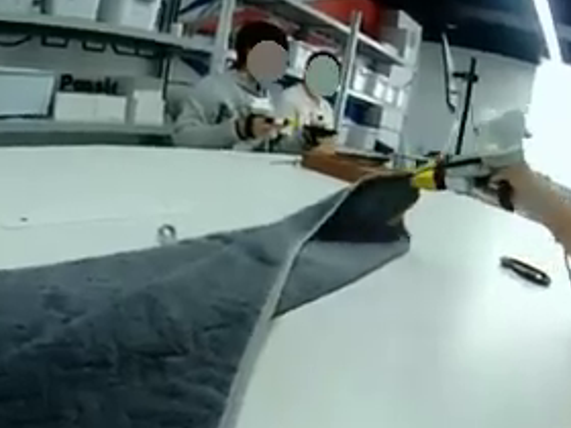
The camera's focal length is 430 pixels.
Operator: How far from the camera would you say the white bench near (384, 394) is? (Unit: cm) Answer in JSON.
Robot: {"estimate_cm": 29.0}
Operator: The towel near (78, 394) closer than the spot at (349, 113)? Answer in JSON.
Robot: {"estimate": true}
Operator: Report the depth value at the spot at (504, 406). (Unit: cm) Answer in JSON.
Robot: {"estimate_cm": 29.9}
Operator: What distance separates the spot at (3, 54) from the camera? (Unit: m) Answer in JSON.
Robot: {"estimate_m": 2.098}
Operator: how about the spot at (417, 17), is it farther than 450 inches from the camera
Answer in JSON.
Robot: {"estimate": false}
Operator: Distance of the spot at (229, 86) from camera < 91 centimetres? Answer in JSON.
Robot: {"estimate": false}
